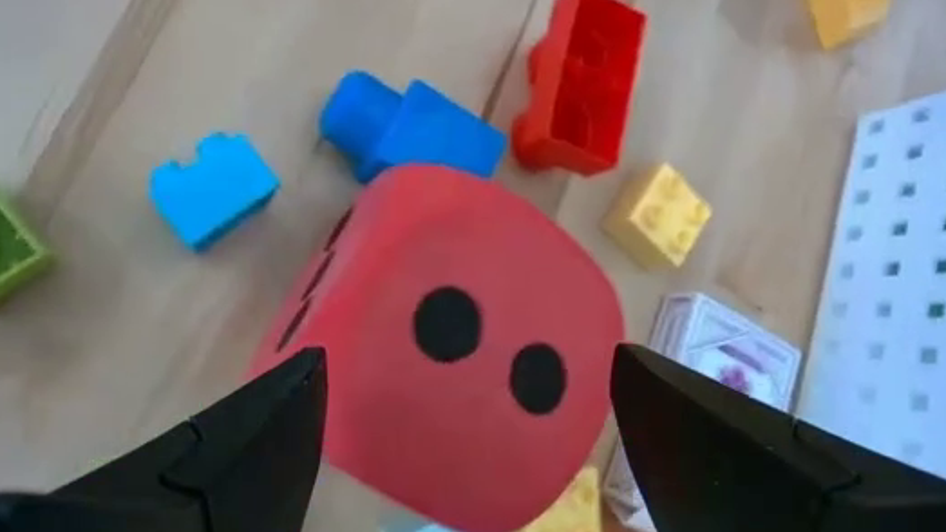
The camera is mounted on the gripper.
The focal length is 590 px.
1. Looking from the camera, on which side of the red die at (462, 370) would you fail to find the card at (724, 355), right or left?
left
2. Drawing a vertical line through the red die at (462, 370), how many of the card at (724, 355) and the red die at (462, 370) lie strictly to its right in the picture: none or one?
one
